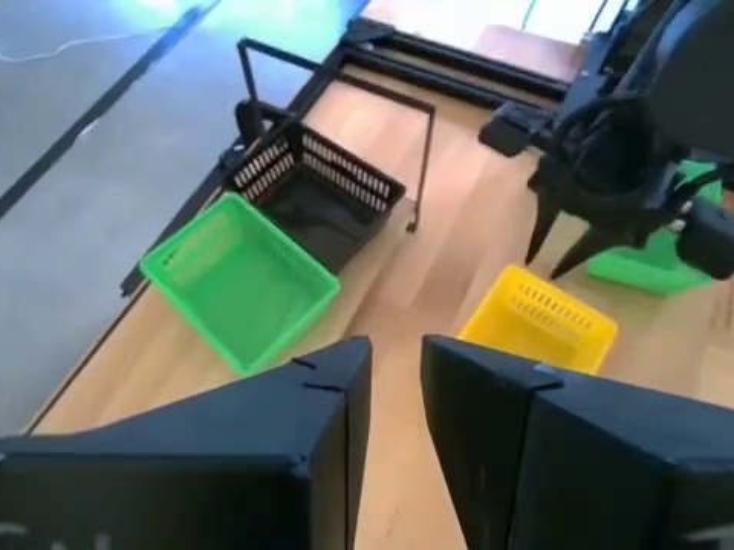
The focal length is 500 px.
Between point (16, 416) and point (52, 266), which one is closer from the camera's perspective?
point (16, 416)

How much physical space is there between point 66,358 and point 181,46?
134.4 centimetres

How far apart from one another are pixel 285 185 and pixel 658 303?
0.433 meters

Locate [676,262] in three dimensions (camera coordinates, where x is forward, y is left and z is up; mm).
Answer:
(545, -334, 14)

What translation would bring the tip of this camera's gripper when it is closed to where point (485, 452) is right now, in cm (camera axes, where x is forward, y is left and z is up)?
(-4.3, -1.0, -0.4)

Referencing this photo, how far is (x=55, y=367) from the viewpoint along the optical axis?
4.203 ft

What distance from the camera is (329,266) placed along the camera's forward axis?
52.0 centimetres

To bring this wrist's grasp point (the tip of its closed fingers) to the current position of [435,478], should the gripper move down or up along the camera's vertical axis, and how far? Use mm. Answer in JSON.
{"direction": "down", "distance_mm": 166}

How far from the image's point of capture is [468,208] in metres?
0.610

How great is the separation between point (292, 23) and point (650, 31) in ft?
6.142

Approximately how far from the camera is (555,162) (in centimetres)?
34.3

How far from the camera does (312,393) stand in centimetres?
6.7

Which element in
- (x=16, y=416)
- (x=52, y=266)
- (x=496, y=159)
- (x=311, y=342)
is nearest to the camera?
(x=311, y=342)

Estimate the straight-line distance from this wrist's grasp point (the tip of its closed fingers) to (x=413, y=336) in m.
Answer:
0.419

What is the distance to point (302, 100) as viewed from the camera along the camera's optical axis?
0.690m

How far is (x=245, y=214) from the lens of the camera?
49.2cm

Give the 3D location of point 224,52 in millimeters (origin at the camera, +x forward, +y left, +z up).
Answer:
(1965, 576, 894)

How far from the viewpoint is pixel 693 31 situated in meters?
0.231

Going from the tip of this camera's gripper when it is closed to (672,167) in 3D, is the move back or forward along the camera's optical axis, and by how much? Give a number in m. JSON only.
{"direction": "forward", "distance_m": 0.183}

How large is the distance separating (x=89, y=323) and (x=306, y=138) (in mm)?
1100

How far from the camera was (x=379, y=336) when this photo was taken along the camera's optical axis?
52.3cm

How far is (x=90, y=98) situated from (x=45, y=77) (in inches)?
9.57

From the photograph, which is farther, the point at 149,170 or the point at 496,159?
the point at 149,170

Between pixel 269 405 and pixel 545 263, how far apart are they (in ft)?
1.784

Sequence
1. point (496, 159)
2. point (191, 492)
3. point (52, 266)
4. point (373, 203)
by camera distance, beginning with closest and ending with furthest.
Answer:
point (191, 492), point (373, 203), point (496, 159), point (52, 266)

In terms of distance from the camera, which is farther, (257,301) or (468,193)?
(468,193)

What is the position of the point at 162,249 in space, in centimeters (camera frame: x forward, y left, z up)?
(45.9, 19.3, 2.4)
